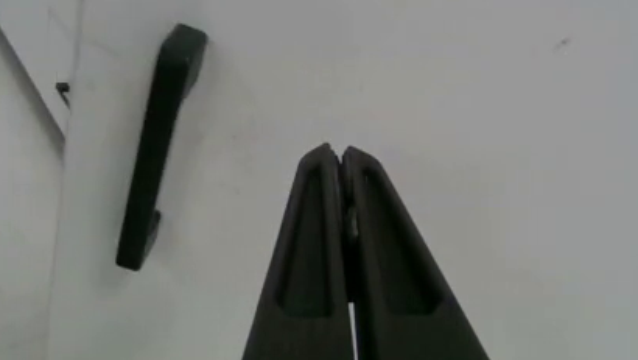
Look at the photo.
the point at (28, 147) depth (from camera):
105.5 centimeters
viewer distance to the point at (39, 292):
80.8 centimeters
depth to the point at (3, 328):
74.0 centimeters
